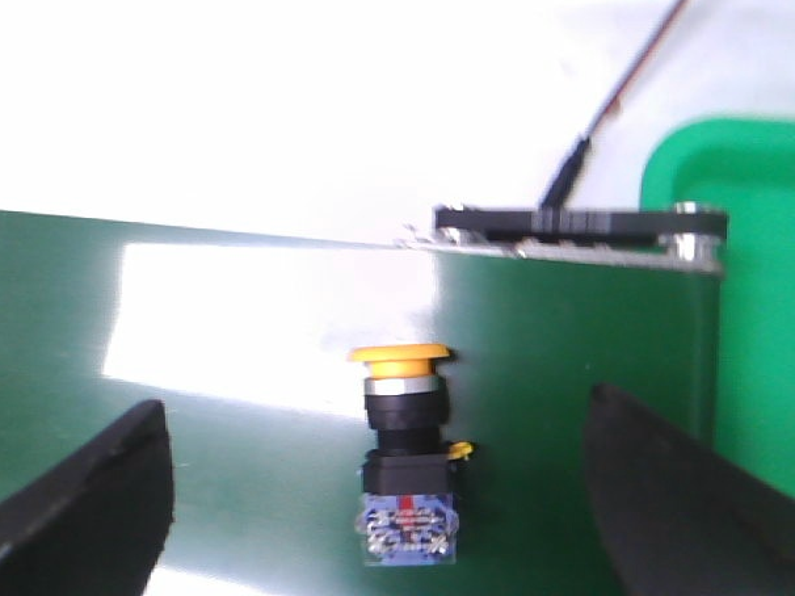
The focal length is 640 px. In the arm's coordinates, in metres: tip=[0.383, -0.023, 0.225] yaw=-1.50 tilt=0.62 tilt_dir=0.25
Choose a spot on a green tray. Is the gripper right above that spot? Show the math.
Green tray: pixel (730, 163)
Spot straight below the gripper: (429, 436)
Error right in the picture ≈ 0.139 m
Error up in the picture ≈ 0.119 m
Picture right, in the arm's axes = (cos(yaw), sin(yaw)) = (cos(-1.50), sin(-1.50)) = (0.071, -0.997)
Picture up, in the arm's axes = (-sin(yaw), cos(yaw)) = (0.997, 0.071)
Move = error right · picture right + error up · picture up = 0.139 · (0.071, -0.997) + 0.119 · (0.997, 0.071) = (0.129, -0.130) m
New position = tip + move = (0.383, -0.023) + (0.129, -0.130) = (0.512, -0.153) m
Distance to move = √(0.129² + (-0.130)²) = 0.183 m
Lined up (within 0.02 m)? 0.183 ≥ 0.02, so no
